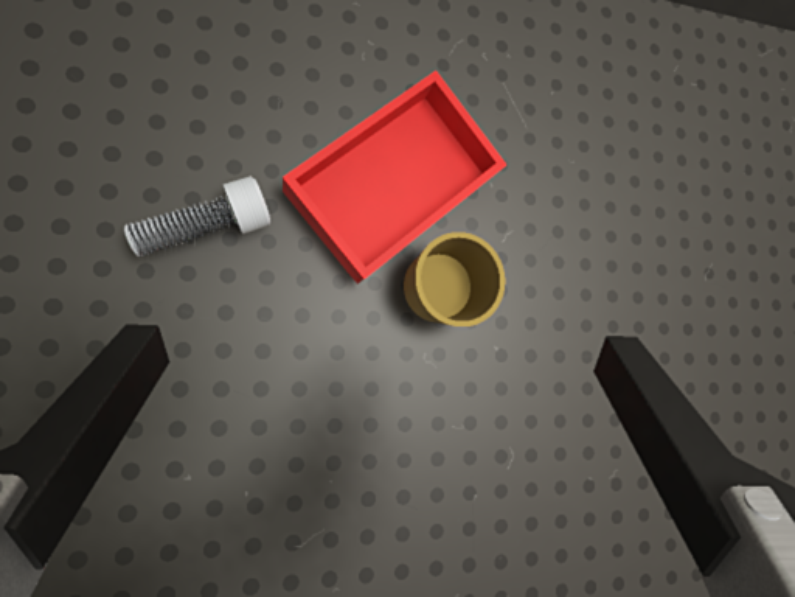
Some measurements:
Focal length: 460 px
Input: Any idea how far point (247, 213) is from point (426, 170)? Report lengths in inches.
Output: 4.0 in.
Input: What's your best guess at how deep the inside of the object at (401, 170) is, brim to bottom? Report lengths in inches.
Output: 0.7 in.
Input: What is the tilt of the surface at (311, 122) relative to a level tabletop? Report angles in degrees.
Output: 0°.
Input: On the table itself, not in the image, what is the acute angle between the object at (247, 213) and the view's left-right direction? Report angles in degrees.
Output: 22°.
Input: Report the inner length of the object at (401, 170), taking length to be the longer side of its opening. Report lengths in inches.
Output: 3.7 in.
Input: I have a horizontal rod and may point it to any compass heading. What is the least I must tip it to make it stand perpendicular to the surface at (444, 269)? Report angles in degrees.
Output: 90°.
